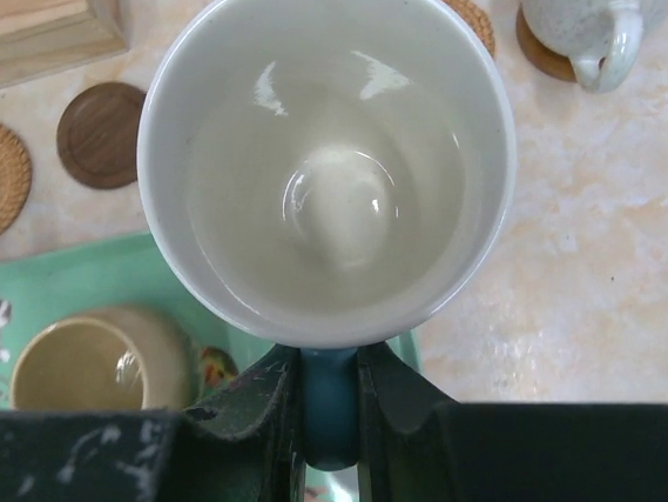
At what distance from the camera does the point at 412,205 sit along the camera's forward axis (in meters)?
0.135

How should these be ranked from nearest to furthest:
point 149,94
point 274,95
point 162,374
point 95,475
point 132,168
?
1. point 95,475
2. point 149,94
3. point 274,95
4. point 162,374
5. point 132,168

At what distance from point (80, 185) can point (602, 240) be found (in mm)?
404

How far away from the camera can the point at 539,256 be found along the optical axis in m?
0.322

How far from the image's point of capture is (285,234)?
0.464 ft

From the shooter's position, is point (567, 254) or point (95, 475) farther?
point (567, 254)

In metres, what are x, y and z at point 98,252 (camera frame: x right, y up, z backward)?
(-0.183, -0.001, -0.359)

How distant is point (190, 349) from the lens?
296 millimetres

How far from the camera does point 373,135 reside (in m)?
0.140

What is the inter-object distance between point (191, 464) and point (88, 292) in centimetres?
37.2

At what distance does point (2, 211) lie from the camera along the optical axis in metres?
0.381

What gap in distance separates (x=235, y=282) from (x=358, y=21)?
0.070 meters

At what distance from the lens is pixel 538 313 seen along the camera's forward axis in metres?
0.317

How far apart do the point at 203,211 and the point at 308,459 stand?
67mm

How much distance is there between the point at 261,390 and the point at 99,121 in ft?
1.206

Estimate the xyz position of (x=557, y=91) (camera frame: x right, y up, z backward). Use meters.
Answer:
(0.165, 0.118, -0.337)

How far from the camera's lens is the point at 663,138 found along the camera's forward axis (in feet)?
1.056

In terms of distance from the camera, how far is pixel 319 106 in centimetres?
13.5

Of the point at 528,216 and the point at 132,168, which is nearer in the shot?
the point at 528,216

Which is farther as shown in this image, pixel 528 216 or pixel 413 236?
pixel 528 216

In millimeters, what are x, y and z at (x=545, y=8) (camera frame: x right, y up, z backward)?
(134, 153, -290)

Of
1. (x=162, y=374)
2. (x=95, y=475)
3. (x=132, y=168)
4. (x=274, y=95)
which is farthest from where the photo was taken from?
(x=132, y=168)

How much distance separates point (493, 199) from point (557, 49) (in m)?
0.271
